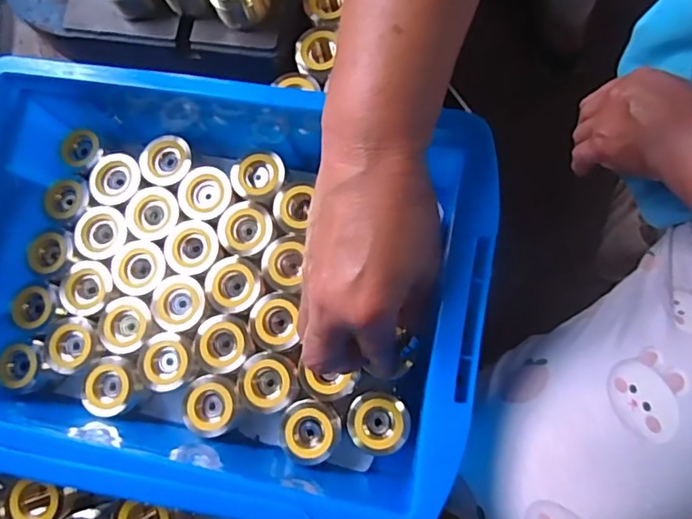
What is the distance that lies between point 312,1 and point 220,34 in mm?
77

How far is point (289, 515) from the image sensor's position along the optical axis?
0.279m

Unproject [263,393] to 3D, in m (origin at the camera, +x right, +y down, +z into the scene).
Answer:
(-0.056, 0.092, 0.363)

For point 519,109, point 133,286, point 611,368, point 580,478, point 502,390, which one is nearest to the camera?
point 580,478

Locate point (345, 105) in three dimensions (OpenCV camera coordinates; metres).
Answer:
(0.000, -0.075, 0.257)

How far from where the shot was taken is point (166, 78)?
1.114 feet

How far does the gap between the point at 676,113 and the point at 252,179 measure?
0.973 ft

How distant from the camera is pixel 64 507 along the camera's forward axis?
1.074 feet

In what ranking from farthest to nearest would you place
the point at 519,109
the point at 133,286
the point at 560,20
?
the point at 519,109 → the point at 560,20 → the point at 133,286

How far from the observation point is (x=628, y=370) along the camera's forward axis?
0.995ft

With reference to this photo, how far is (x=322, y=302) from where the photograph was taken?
0.278 meters

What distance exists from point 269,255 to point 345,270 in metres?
0.127

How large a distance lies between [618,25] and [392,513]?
759mm

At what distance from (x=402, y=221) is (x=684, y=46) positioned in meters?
0.305

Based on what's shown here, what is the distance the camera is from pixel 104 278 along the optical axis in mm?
395

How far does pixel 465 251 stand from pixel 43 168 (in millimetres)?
331

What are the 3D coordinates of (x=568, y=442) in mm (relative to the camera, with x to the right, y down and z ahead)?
(119, 98, 285)

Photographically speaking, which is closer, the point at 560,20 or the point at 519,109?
the point at 560,20

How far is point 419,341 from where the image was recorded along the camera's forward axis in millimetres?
331

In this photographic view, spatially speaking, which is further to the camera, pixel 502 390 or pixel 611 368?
pixel 502 390

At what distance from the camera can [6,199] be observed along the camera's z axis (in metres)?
0.398

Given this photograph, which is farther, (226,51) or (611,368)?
(226,51)

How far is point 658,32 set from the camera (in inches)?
16.76
